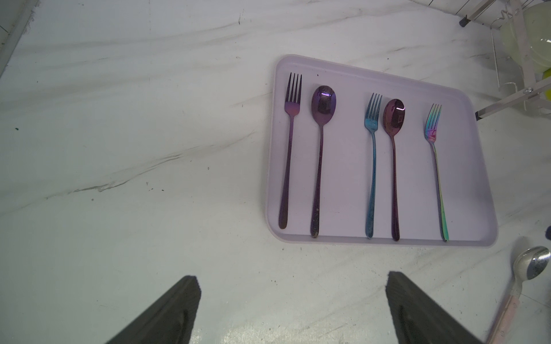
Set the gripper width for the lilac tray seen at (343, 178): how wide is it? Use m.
0.272 meters.
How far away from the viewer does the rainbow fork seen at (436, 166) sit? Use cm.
32.5 centimeters.
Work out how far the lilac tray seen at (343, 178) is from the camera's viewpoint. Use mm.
287 millimeters.
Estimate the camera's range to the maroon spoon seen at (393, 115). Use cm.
31.1 centimeters.
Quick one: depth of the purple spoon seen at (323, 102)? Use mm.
289 millimeters.
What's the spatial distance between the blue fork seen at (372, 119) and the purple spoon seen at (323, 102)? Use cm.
9.3 centimeters.
